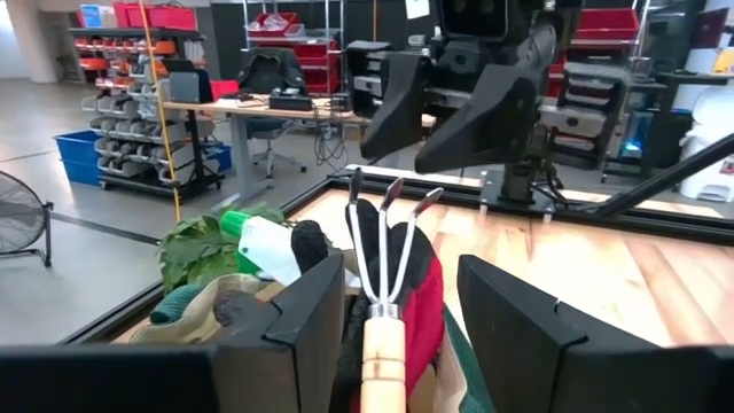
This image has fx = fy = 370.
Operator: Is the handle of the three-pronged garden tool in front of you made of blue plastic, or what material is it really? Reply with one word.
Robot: Wood
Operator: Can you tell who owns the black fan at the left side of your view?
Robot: No, I can't tell who owns the fan from this photo.
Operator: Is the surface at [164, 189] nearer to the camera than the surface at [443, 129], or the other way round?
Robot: The surface at [443, 129], by the look of it.
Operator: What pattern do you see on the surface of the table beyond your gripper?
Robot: It has a light wood-grain pattern with plank-like sections.
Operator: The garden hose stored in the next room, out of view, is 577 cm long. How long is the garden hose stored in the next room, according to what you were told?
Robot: 577 cm
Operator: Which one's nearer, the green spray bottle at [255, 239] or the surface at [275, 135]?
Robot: The green spray bottle at [255, 239].
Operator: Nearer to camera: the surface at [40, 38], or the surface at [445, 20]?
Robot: Going with the surface at [445, 20].
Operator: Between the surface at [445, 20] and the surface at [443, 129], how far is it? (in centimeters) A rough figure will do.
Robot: Somewhere around 8 cm.
